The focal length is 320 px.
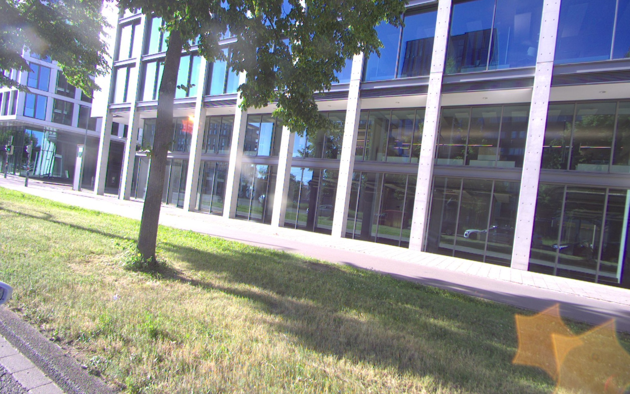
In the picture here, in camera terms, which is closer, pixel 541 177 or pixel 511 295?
pixel 511 295

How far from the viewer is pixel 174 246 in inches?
313

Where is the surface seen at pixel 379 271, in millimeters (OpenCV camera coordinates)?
(1493, 1477, 7621)

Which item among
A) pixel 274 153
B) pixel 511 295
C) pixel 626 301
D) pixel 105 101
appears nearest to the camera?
pixel 511 295

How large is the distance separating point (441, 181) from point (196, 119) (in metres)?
15.6

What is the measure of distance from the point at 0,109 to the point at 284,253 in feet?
169

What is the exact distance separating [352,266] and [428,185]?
21.4 feet

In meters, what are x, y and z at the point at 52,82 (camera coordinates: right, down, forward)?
(-32.67, -14.66, 40.00)

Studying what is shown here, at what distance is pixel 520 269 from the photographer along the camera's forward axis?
38.1 ft

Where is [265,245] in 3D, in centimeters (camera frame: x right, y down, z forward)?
(-170, 127, 1076)

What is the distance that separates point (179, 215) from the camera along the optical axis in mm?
17965

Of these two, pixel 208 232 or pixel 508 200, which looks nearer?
pixel 208 232

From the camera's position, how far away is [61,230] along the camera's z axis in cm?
782

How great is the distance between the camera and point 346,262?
30.4ft

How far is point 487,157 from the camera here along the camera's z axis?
897 inches

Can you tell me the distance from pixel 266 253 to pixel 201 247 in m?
1.79

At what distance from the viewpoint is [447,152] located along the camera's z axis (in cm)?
1653

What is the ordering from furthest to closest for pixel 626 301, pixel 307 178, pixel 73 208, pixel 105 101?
pixel 105 101
pixel 307 178
pixel 73 208
pixel 626 301

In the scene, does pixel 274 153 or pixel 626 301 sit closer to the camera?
pixel 626 301

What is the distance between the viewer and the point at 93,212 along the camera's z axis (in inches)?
552

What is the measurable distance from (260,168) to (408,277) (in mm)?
14695

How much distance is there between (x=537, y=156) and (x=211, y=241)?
458 inches

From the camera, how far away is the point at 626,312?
7.27m
